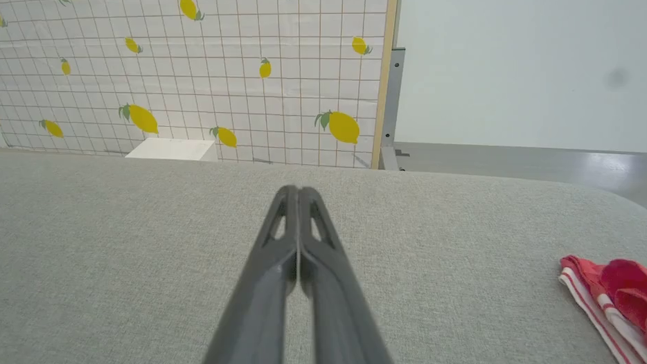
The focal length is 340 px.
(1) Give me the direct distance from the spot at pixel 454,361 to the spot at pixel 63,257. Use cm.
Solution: roughly 32.2 cm
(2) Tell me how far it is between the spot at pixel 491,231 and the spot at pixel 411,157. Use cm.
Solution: roughly 82.9 cm
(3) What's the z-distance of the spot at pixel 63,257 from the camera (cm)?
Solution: roughly 28.3 cm
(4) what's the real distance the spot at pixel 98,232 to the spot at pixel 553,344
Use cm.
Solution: roughly 38.1 cm
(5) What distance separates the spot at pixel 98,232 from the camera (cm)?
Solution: roughly 31.3 cm
